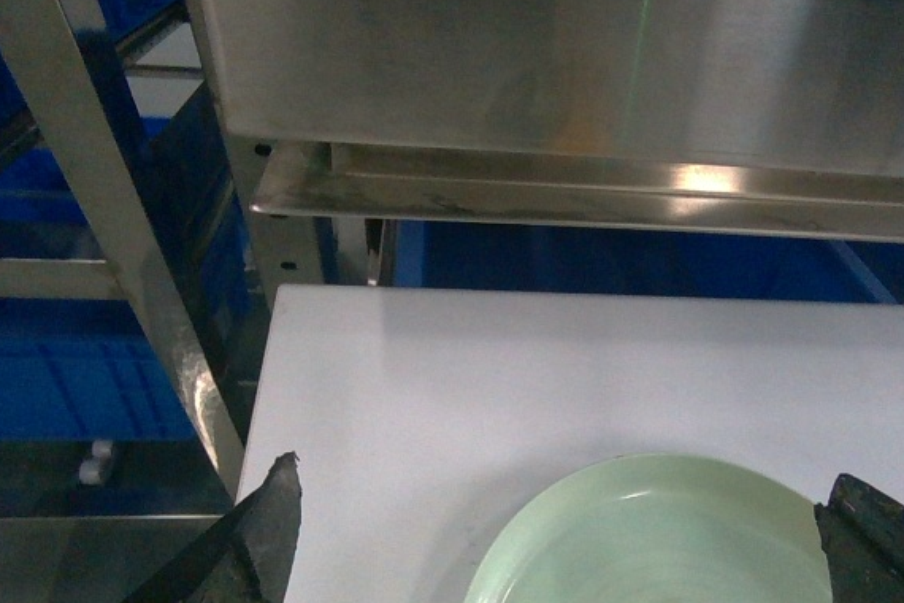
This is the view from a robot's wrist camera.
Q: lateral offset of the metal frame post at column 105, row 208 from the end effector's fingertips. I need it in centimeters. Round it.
25 centimeters left.
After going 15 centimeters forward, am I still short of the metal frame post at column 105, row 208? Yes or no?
Yes.
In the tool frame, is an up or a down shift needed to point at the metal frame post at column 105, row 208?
Down.
